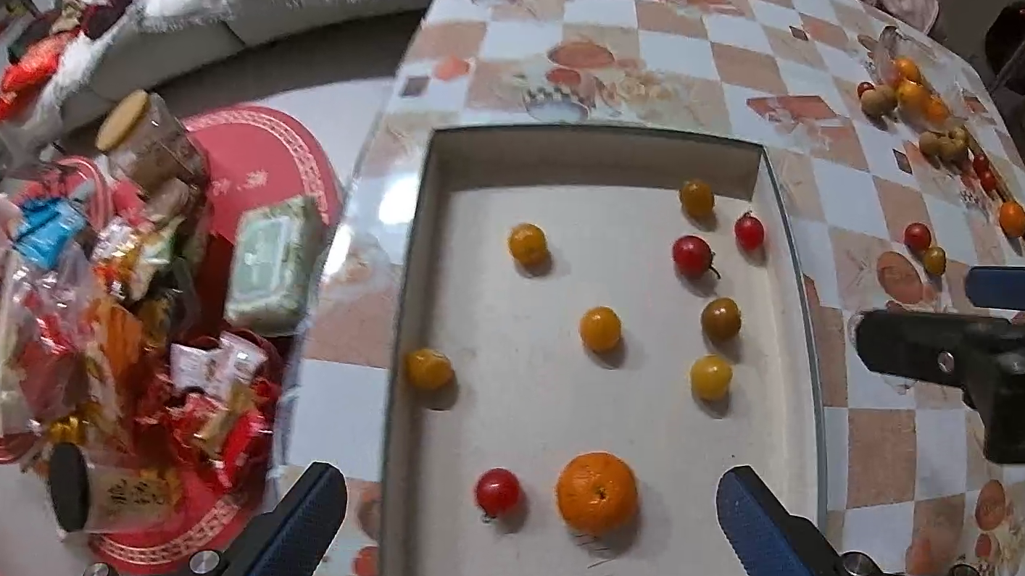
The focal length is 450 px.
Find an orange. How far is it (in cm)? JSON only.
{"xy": [595, 490], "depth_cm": 18.1}
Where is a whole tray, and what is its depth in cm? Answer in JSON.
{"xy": [408, 293], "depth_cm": 21.9}
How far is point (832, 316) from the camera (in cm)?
23.7
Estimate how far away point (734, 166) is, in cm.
25.5
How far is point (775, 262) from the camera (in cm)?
23.4
